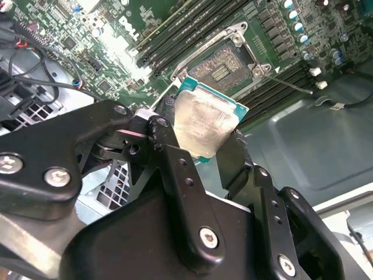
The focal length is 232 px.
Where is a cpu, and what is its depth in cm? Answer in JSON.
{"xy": [205, 125], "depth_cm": 14.7}
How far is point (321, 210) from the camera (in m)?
0.184
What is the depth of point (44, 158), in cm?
6.3
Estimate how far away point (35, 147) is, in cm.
6.5
